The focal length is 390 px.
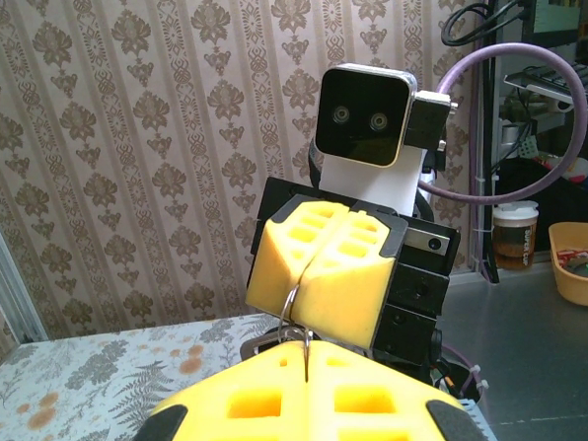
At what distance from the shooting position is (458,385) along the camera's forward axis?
566mm

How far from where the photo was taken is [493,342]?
63.5cm

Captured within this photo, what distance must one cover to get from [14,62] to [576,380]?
41.29 inches

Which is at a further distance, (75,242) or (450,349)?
(75,242)

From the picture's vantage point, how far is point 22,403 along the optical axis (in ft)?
2.150

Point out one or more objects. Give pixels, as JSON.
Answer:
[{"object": "keyring", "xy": [290, 301]}]

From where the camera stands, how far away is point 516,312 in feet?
2.278

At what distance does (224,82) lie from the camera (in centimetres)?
70.3

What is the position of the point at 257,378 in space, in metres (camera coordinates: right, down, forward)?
(-0.007, 0.030, 0.073)

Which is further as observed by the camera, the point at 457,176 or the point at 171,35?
the point at 457,176

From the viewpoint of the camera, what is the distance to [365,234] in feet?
0.486

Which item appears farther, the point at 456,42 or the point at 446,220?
the point at 446,220

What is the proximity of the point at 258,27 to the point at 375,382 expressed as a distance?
70.8 centimetres

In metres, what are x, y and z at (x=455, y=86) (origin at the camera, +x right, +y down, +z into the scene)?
(0.304, -0.252, 0.714)

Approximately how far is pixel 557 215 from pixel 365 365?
3.574 ft

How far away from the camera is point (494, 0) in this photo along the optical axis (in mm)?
620

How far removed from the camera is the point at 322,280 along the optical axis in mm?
119

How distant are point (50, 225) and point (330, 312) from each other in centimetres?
85.1
